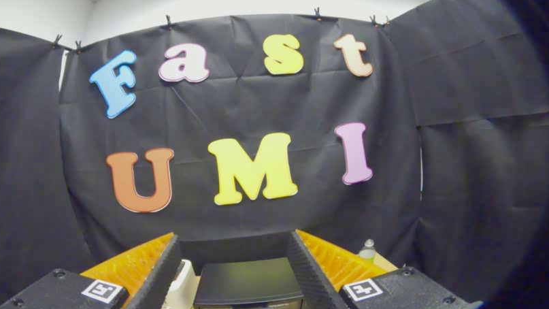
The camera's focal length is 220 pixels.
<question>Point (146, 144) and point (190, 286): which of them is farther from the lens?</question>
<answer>point (146, 144)</answer>
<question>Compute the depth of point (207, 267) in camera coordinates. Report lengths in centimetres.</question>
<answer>56.9cm</answer>
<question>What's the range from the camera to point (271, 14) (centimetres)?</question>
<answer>92.7cm</answer>
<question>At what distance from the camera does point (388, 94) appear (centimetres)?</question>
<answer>100.5cm</answer>
